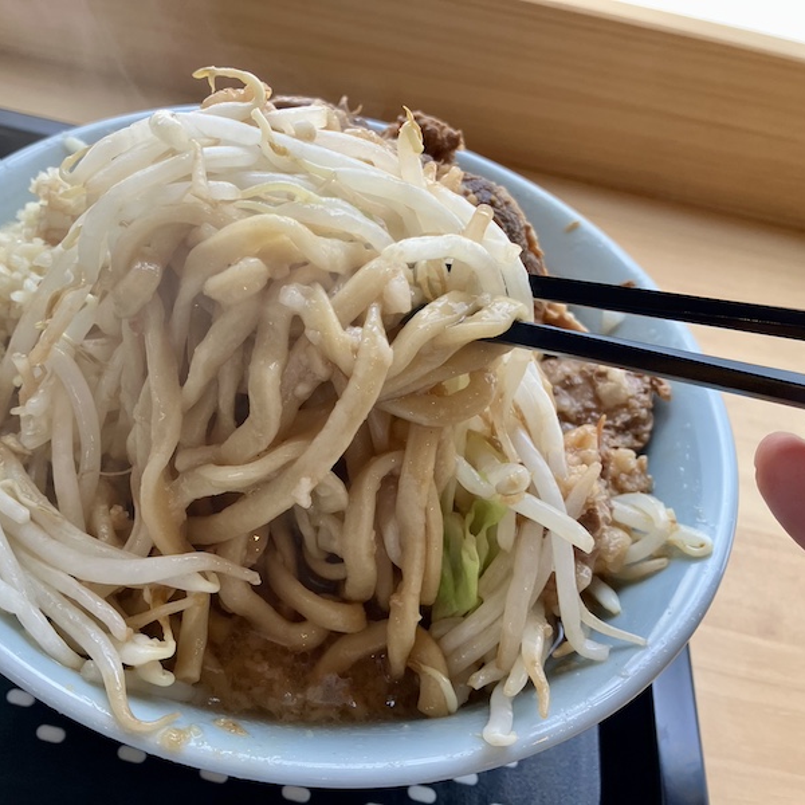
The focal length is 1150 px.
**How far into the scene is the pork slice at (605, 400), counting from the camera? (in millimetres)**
Approx. 313 millimetres.

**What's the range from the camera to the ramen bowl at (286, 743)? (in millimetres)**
Approx. 238 millimetres.

